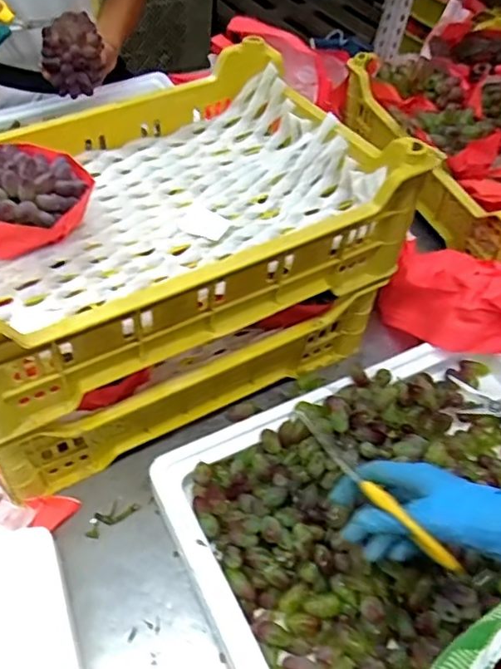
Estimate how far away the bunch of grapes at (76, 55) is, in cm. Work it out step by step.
Edges: (73, 11), (73, 98)
Actual size ≈ 13.0 cm
Size in the image = 98 − 11 = 87 px
Focal length ≈ 550 px
Depth = focal length × actual size ÷ size in the image = 550 × 13.0 ÷ 87 = 82.2 cm
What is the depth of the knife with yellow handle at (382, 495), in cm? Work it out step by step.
Edges: (294, 414), (461, 573)
Actual size ≈ 18.0 cm
Size in the image = √((461 − 294)² + (573 − 414)²) = 231 px
Depth = focal length × actual size ÷ size in the image = 550 × 18.0 ÷ 231 = 42.9 cm
